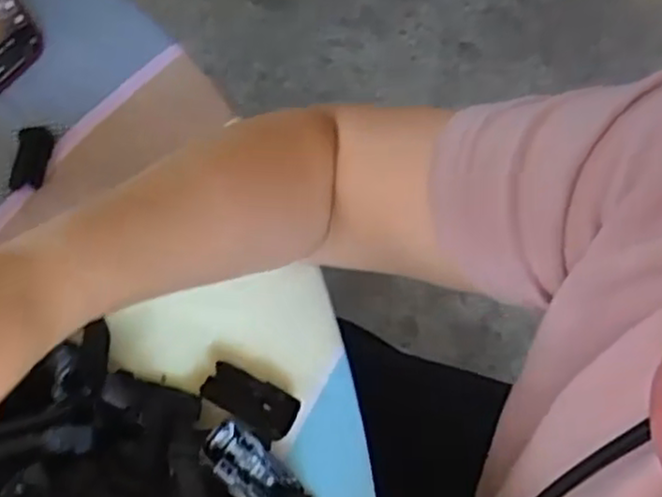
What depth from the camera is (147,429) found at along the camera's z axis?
11.68 inches

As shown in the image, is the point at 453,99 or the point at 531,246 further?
the point at 453,99

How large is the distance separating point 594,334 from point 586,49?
161.8 centimetres

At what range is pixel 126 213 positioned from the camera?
0.820 ft

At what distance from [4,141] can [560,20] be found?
156.8 cm

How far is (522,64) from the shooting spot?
1.647m

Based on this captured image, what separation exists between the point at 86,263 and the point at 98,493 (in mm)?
99

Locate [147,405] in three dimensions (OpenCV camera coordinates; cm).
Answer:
(-8.3, 7.0, 30.8)

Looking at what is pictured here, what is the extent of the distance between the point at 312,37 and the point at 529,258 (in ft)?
4.773

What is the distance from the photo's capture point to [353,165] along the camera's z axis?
0.353m

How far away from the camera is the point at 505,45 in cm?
168.4

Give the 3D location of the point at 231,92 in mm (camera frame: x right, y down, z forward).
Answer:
(-239, -376, 1628)

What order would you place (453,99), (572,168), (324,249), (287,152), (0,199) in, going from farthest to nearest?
(453,99), (0,199), (324,249), (287,152), (572,168)

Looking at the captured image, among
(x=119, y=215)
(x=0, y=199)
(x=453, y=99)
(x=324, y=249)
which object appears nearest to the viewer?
(x=119, y=215)

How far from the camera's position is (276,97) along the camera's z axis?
5.317 ft

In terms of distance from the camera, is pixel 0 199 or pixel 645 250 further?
pixel 0 199

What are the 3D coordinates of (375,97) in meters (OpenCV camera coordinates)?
(0.095, -0.338, 1.561)

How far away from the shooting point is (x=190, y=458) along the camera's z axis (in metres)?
0.297

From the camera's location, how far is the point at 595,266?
261 mm

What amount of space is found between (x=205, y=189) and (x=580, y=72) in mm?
1606

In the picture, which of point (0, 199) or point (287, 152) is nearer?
point (287, 152)

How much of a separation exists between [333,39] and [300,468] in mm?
1446

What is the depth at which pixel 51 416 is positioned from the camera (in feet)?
0.912
